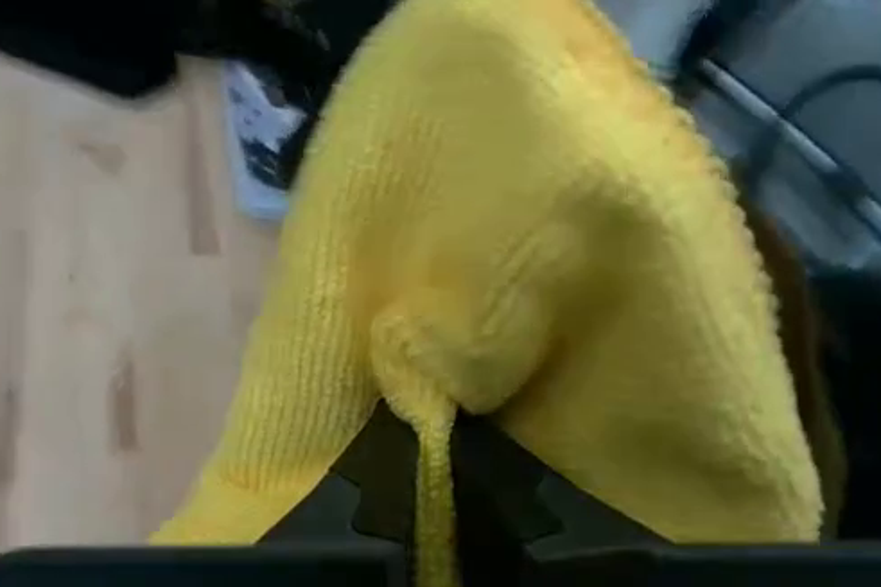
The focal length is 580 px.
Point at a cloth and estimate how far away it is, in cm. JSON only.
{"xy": [521, 280], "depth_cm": 8.5}
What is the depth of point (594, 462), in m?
0.09
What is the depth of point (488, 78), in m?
0.09
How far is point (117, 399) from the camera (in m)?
0.23
